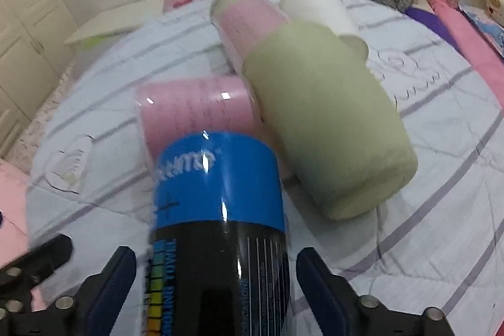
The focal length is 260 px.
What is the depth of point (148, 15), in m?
1.018
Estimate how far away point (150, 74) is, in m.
0.256
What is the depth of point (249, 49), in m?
0.157
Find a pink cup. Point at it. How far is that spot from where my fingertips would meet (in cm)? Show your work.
Where the fingertips would meet: pixel (216, 255), depth ≈ 12.9 cm
Pink cup: pixel (176, 109), depth ≈ 13.6 cm
Forward = object depth − fingertip depth = 13.6 − 12.9 = 0.7 cm
Right of the fingertips ≈ -2.2 cm
Down from the fingertips ≈ -7.8 cm
Distance = √(forward² + right² + down²) = √(0.7² + (-2.2)² + (-7.8)²) = 8.1 cm
